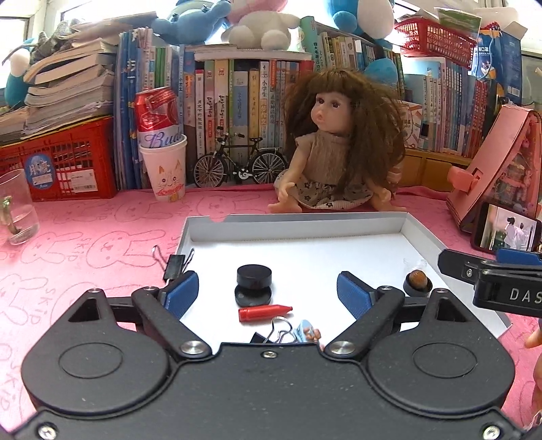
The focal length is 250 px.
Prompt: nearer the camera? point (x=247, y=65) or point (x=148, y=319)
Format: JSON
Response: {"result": "point (x=148, y=319)"}

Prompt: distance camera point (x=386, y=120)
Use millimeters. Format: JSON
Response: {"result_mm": 312}

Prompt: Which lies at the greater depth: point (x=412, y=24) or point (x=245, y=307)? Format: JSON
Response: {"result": "point (x=412, y=24)"}

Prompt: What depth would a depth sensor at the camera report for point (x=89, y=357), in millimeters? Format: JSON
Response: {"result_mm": 45}

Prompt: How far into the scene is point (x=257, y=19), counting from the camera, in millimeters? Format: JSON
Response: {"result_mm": 388}

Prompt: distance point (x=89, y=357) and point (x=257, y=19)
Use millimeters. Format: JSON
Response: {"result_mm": 541}

